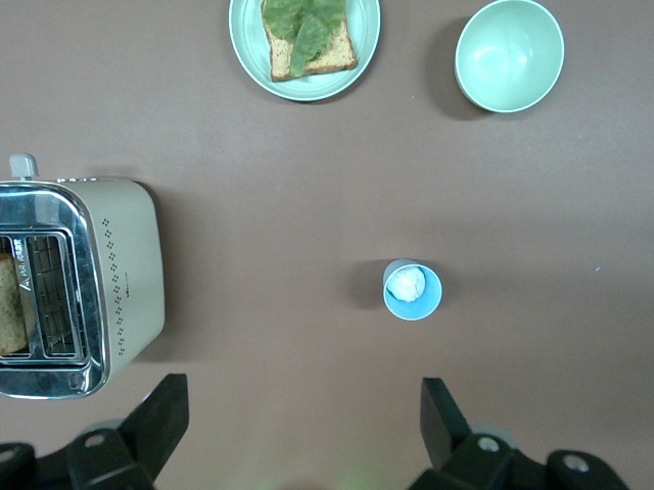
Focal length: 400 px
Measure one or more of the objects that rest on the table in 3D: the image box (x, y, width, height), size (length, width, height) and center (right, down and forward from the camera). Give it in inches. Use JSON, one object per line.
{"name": "small blue cup", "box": [383, 259, 59, 62], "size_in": [2.9, 2.7, 3.2], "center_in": [4.6, 2.4, 22.2]}

